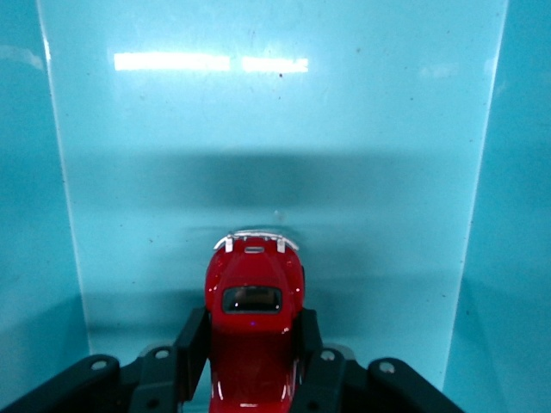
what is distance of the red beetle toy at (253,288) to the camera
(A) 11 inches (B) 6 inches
B

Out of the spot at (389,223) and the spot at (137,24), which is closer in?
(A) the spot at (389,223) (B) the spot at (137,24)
B

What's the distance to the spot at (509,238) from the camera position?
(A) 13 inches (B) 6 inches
B

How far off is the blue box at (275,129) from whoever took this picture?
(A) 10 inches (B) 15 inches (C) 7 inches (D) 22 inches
C

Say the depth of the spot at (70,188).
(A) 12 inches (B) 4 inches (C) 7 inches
C

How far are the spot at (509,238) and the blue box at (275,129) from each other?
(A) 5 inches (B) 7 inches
A

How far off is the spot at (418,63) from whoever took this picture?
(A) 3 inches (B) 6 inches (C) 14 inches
B

